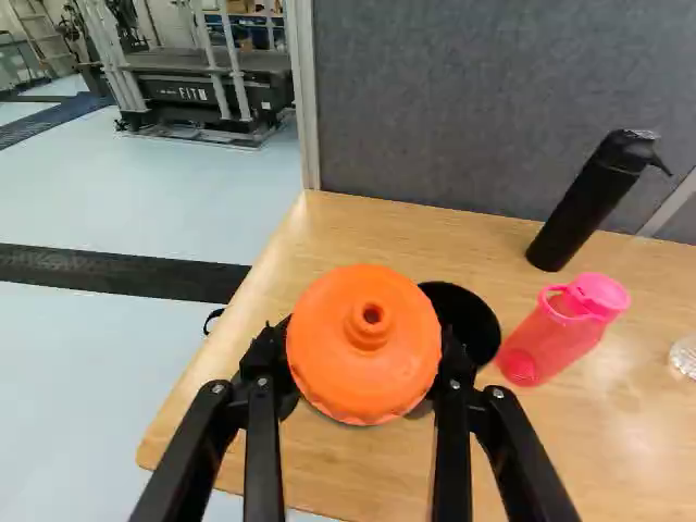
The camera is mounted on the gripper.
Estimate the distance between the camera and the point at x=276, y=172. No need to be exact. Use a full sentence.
The camera is separated from the point at x=276, y=172 by 219 centimeters.
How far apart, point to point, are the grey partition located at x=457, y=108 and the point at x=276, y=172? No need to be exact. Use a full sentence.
The distance from the grey partition located at x=457, y=108 to the point at x=276, y=172 is 195 centimeters.
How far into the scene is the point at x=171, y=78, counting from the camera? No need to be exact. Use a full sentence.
From the lens, the point at x=171, y=78 is about 220 centimeters away.
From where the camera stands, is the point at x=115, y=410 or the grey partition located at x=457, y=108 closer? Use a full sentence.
Of the point at x=115, y=410 and the grey partition located at x=457, y=108, the lower depth value goes to the grey partition located at x=457, y=108.
